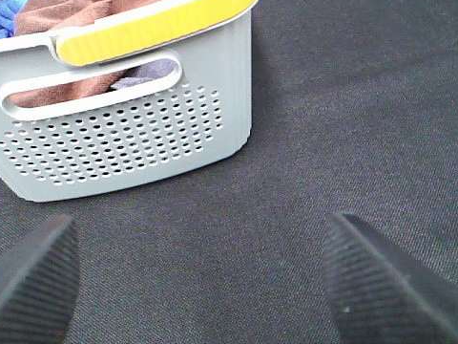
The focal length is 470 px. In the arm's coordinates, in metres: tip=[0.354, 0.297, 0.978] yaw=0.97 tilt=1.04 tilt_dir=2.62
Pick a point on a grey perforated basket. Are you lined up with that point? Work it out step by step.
Grey perforated basket: at (126, 146)
Where the gripper would land, going straight down: below the image
Error right in the image ≈ -0.078 m
Error up in the image ≈ 0.170 m
Image right, in the arm's axes = (cos(yaw), sin(yaw)) = (cos(0.97), sin(0.97)) = (0.565, 0.825)
Image up, in the arm's axes = (-sin(yaw), cos(yaw)) = (-0.825, 0.565)
Move = error right · image right + error up · image up = -0.078 · (0.565, 0.825) + 0.170 · (-0.825, 0.565) = (-0.184, 0.032) m
Target = tip + move = (0.354, 0.297) + (-0.184, 0.032) = (0.170, 0.329) m
Distance to move = √((-0.184)² + 0.032²) = 0.187 m
Lined up (within 0.02 m)? 0.187 ≥ 0.02, so no
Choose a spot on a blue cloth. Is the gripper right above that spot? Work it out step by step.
Blue cloth: at (4, 11)
Where the gripper would land, going straight down: below the image
Error right in the image ≈ -0.218 m
Error up in the image ≈ 0.341 m
Image right, in the arm's axes = (cos(yaw), sin(yaw)) = (cos(0.97), sin(0.97)) = (0.565, 0.825)
Image up, in the arm's axes = (-sin(yaw), cos(yaw)) = (-0.825, 0.565)
Move = error right · image right + error up · image up = -0.218 · (0.565, 0.825) + 0.341 · (-0.825, 0.565) = (-0.404, 0.013) m
Target = tip + move = (0.354, 0.297) + (-0.404, 0.013) = (-0.050, 0.310) m
Distance to move = √((-0.404)² + 0.013²) = 0.404 m
Lined up (within 0.02 m)? 0.404 ≥ 0.02, so no
